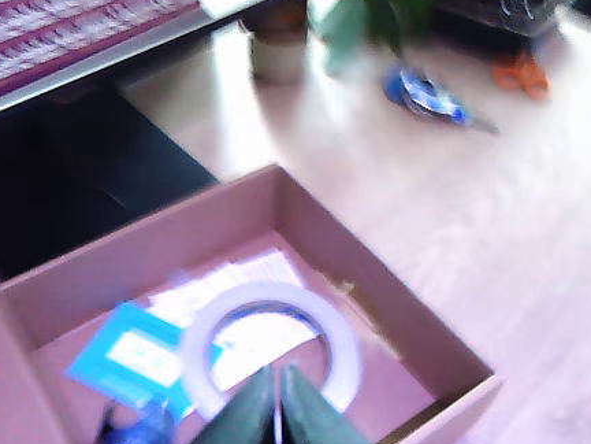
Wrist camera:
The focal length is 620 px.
Ranking the spot at pixel <565, 145> and the cardboard box at <409, 313> by depth, the farther comes out as the spot at pixel <565, 145>.
The estimated depth of the spot at pixel <419, 163> from the camera is 54.3 centimetres.
The spot at pixel <565, 145> and the cardboard box at <409, 313> sit about 28.6 centimetres from each other.
